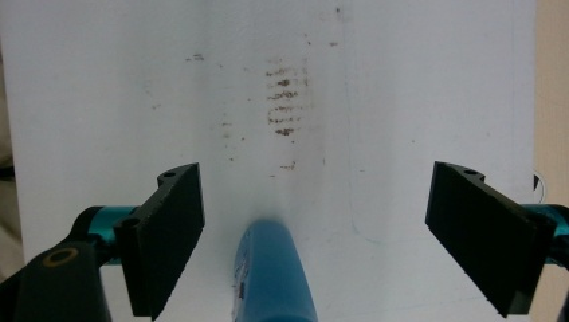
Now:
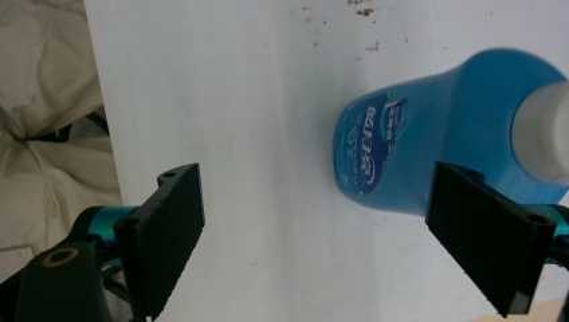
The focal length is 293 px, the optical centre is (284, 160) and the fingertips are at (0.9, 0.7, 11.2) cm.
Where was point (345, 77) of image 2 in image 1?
[257, 192]
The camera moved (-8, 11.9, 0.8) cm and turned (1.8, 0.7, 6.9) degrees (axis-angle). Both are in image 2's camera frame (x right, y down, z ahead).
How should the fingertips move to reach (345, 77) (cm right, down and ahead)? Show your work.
Same point in image 1: (257, 192)
Lens distortion: small
Corrected for the turn = (257, 192) rotated by (-1.8, -0.7, -6.9) degrees = (258, 205)
Shift in y = 205 - 77 = 128 px
Pixels from centre = 205 - 160 = 45 px
Depth = (focal length · move down - pixels from centre · move ahead) / shift = (293 · 11.9 - 45 · 0.8) / 128 = (3486.7 - 36) / 128 = 3450.7 / 128 = 27.0 cm
Right of the camera = (x - centre x) · depth / focal length = (345 - 284) · 27.0 / 293 = 5.6 cm
Down from the camera = (y - centre y) · depth / focal length = (77 - 160) · 27.0 / 293 = -7.6 cm
From the fingertips = (right, down, depth) - fingertips = (5.6, -7.6, 27.0) - (0.9, 0.7, 11.2) = (4.7, -8.3, 15.8) cm
Between the fingers? no
